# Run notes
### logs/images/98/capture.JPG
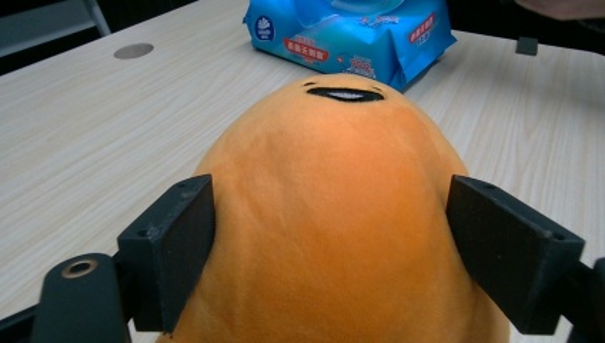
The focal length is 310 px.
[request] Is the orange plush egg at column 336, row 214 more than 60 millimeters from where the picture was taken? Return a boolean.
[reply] true
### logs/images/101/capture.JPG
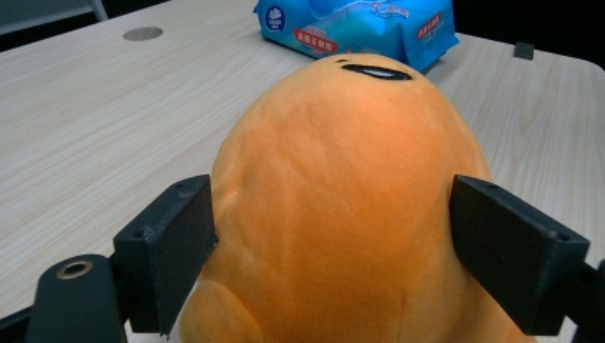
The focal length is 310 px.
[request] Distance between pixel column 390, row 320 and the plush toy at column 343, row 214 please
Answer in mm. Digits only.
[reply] 31
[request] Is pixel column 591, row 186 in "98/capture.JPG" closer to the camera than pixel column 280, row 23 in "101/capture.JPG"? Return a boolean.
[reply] true
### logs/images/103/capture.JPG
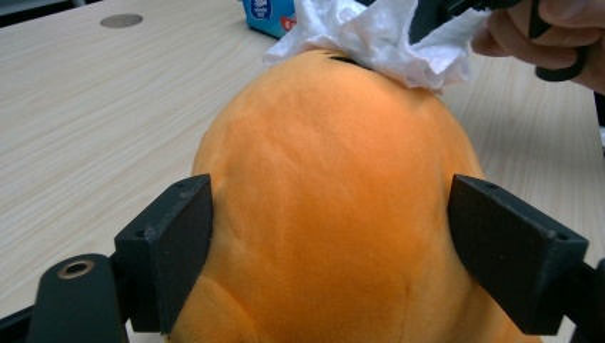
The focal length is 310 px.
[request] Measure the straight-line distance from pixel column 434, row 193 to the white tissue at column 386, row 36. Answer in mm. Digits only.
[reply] 61
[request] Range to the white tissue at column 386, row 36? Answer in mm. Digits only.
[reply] 114
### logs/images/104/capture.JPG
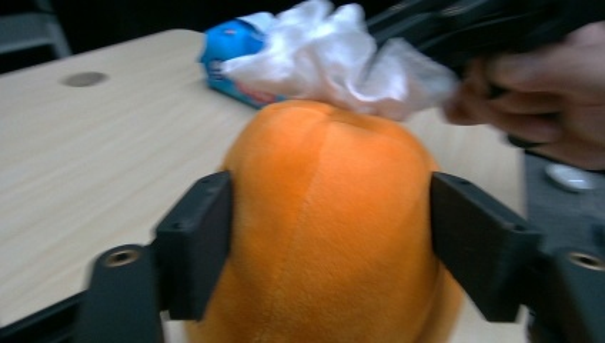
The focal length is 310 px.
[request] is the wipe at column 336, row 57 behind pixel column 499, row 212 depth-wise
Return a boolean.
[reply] true
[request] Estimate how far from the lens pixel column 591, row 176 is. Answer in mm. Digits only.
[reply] 1364
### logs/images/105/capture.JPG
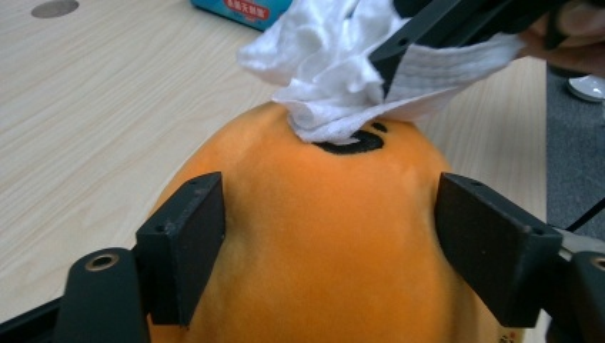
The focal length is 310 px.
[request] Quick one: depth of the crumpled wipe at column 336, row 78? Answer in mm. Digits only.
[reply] 97
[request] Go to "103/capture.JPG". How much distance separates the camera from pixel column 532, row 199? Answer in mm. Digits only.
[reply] 205
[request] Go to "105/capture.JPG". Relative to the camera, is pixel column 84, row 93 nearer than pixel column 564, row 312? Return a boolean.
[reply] false
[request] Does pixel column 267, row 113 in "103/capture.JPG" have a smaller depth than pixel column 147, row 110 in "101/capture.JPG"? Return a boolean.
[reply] true
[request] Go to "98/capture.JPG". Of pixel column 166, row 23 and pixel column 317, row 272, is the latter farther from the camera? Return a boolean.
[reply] false
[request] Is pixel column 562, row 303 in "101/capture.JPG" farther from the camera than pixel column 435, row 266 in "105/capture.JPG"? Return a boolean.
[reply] false
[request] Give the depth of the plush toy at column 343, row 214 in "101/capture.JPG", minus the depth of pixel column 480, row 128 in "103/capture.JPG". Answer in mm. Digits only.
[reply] -176
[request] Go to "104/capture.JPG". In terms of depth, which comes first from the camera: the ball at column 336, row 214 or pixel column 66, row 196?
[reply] ball at column 336, row 214
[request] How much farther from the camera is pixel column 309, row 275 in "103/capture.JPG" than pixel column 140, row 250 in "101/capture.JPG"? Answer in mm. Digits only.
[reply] 22
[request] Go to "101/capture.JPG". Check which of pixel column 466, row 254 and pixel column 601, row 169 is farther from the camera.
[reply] pixel column 601, row 169
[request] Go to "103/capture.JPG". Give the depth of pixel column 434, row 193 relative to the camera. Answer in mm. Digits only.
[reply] 93
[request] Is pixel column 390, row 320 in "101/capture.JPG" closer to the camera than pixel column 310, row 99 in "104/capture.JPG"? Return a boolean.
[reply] true
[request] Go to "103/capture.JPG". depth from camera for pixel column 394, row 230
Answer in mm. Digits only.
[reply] 85
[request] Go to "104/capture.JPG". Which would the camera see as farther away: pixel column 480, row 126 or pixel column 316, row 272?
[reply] pixel column 480, row 126
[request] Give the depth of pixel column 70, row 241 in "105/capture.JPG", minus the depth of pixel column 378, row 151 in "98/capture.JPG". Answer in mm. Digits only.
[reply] 92
